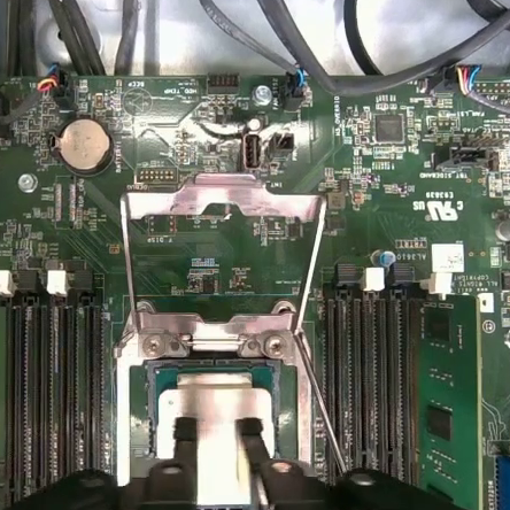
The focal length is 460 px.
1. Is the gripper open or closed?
Partly open
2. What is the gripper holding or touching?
It seems to be at the silver-topped processor, but a firm grip isn't clear.
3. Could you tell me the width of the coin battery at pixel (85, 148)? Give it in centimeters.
2.4 cm
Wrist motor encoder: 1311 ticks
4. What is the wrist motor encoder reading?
1311 ticks
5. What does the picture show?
A gripper is over a green server motherboard with an open metal CPU socket frame, memory slots, a coin battery and cables.
